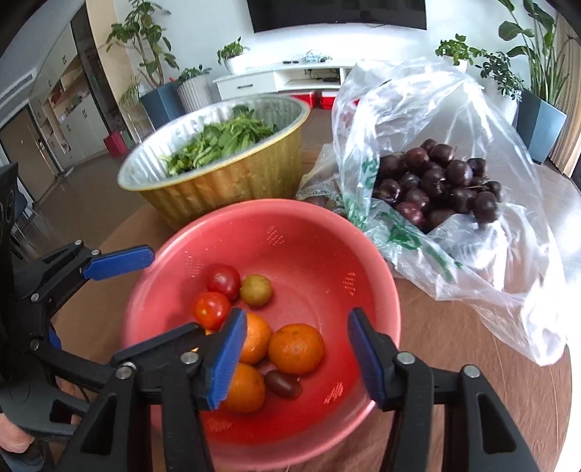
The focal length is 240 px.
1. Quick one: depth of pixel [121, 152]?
The camera is 86.8 in from pixel [121, 152].
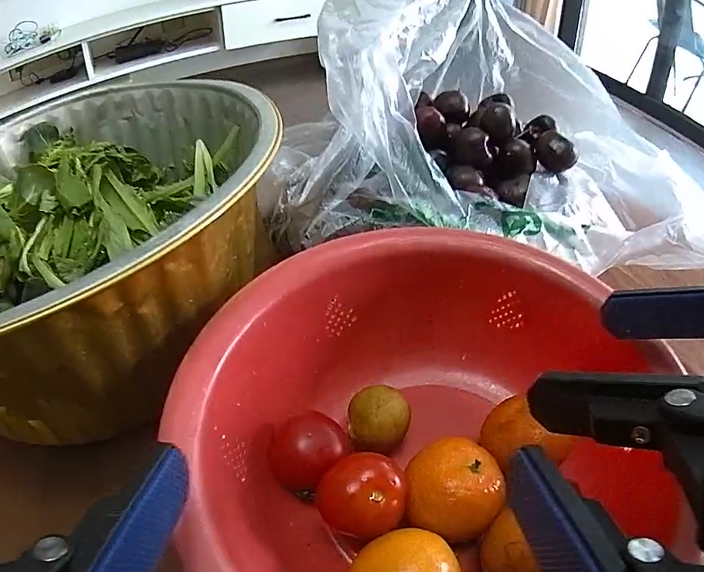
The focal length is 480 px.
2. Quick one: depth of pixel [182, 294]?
The camera is 6.8 in from pixel [182, 294].
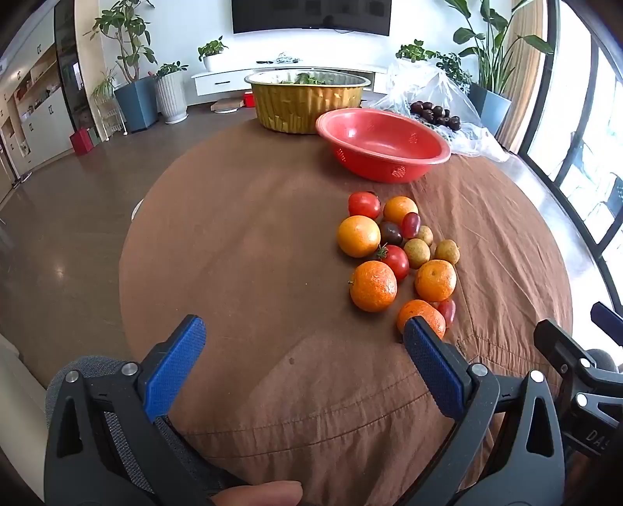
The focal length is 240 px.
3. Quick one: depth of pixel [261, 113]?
The camera is 15.7 in from pixel [261, 113].
